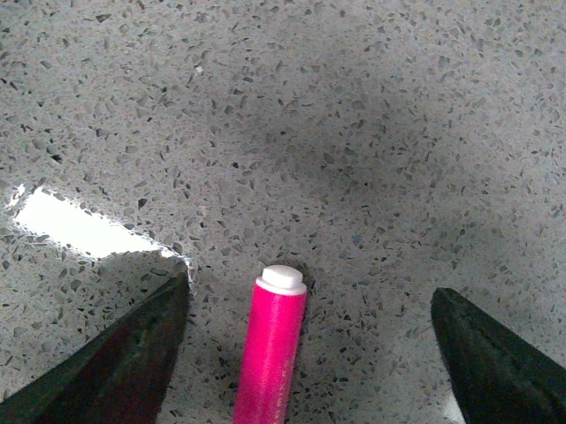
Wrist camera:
Question: How much distance separates the camera from the pink pen at [271, 349]?
Answer: Roughly 9.5 centimetres

Question: Verify: point [483, 108] has smaller depth from the camera than point [33, 205]. True or false?
Answer: False

Question: What distance separates point [304, 333] from the camera?
Answer: Roughly 10.7 centimetres

Question: Between the pink pen at [271, 349] and point [138, 31], how far is it?
Answer: Roughly 9.4 centimetres

Question: Guess how far point [24, 193] is from the lens.
Answer: Roughly 9.1 centimetres

Question: Could you figure out which of point [4, 144] and point [412, 312] is farther away?
Answer: Point [412, 312]

Question: From point [304, 333], how far is point [24, 193]?
Answer: Roughly 8.7 centimetres

Question: how far away is point [412, 312] from point [483, 108]
Answer: Roughly 7.1 centimetres

